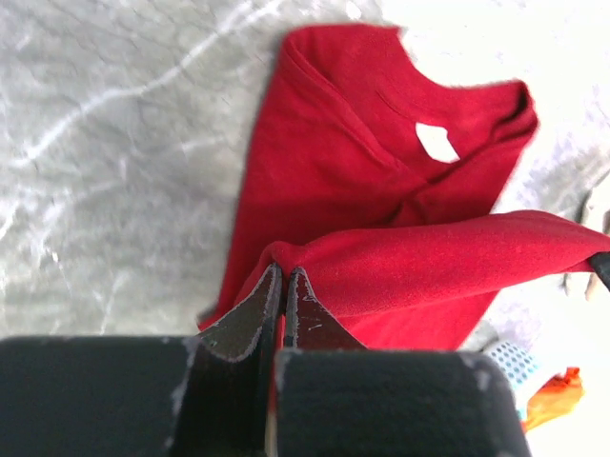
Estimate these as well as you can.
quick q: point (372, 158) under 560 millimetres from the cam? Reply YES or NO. YES
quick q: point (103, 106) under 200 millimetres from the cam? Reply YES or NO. YES
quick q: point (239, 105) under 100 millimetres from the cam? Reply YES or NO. NO
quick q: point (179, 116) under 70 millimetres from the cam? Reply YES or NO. NO
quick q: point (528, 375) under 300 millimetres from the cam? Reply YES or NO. NO
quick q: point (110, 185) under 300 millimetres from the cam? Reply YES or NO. YES
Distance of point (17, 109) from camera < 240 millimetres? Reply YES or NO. YES
